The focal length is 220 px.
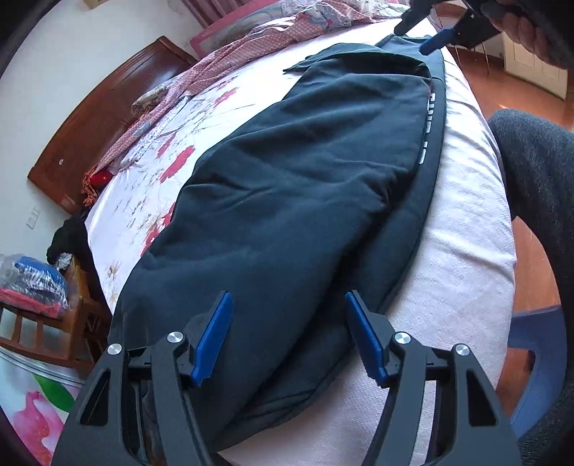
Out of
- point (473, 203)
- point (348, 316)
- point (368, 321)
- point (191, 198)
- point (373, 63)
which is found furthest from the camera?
point (373, 63)

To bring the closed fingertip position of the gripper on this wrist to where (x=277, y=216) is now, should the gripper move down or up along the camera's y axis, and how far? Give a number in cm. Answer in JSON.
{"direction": "up", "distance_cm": 5.3}

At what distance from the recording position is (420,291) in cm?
12.1

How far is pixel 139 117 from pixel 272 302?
1.79m

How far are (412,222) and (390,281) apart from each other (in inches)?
1.79

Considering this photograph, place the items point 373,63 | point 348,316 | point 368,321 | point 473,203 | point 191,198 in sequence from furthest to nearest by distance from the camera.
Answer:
point 373,63, point 191,198, point 473,203, point 348,316, point 368,321

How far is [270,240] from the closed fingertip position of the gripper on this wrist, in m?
0.04

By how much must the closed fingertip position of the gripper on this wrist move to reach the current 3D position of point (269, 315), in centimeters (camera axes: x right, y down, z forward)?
(-1.0, 0.7, -0.9)

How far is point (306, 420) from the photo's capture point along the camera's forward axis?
0.355 ft

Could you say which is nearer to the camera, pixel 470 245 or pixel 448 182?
pixel 470 245

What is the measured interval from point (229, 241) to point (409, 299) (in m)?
0.14

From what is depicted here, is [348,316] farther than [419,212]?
No

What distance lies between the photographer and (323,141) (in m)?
0.20

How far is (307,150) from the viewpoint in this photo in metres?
0.20

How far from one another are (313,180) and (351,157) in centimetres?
4.1

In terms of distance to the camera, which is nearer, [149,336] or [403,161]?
[149,336]

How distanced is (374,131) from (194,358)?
225 mm

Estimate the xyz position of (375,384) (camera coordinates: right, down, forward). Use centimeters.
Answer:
(5.3, 8.6, 10.5)

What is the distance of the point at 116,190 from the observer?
67.6 cm

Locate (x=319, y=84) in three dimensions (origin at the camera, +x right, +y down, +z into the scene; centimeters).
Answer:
(4.9, -23.7, 27.0)

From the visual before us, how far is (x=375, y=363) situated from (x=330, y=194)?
0.12 m

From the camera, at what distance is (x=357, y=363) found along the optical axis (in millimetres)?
117

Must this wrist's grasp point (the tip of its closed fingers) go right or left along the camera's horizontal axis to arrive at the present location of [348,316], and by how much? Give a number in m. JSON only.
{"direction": "right", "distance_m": 0.033}

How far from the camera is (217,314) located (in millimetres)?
96

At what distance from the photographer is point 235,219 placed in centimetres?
17.9

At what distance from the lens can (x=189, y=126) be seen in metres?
0.53

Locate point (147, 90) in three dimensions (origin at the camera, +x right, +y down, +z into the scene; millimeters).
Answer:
(-1229, -1331, 1314)
